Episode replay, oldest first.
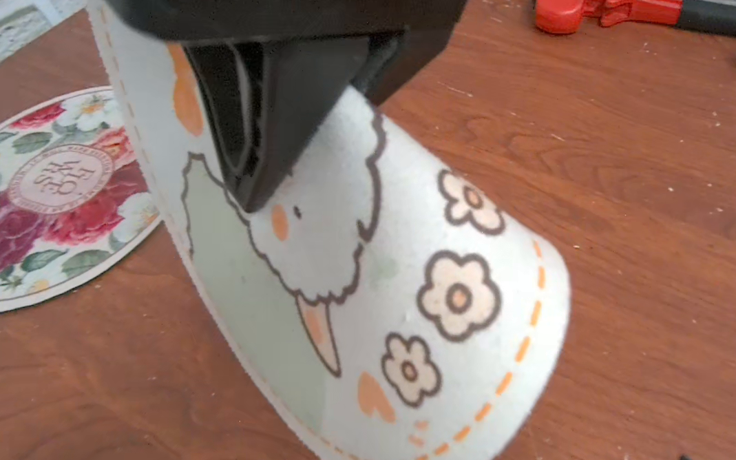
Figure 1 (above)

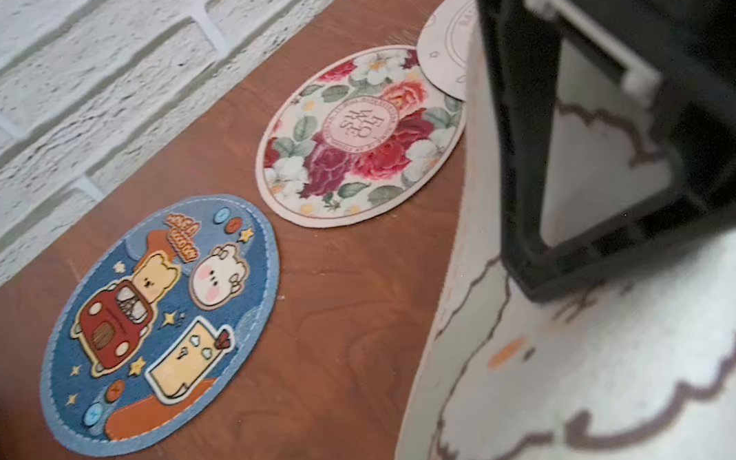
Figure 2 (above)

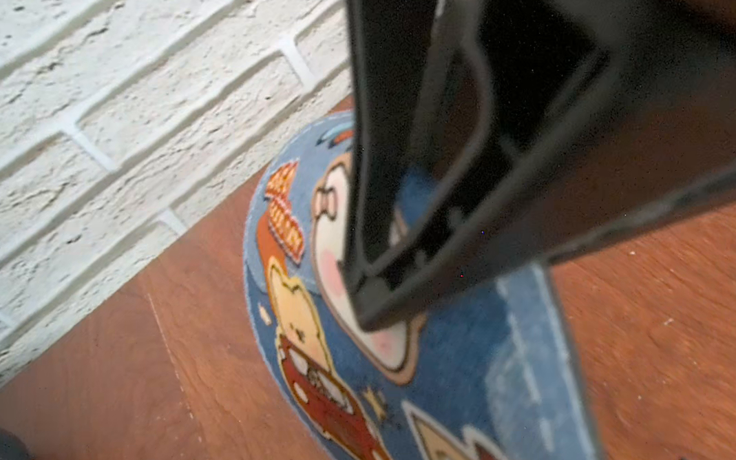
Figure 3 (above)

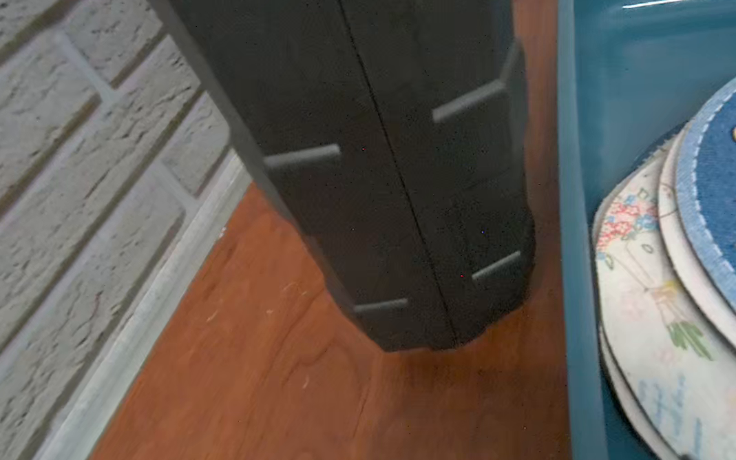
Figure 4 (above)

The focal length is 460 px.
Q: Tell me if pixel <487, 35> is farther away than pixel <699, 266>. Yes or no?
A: no
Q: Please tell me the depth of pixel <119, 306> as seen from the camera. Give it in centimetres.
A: roughly 32.2cm
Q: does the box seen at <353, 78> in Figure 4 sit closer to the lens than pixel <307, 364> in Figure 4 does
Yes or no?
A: yes
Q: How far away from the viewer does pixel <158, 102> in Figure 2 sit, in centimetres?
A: roughly 46.6cm
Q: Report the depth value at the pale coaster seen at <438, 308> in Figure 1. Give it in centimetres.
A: roughly 9.9cm
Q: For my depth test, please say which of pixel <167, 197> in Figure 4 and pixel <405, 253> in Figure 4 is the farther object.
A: pixel <167, 197> in Figure 4
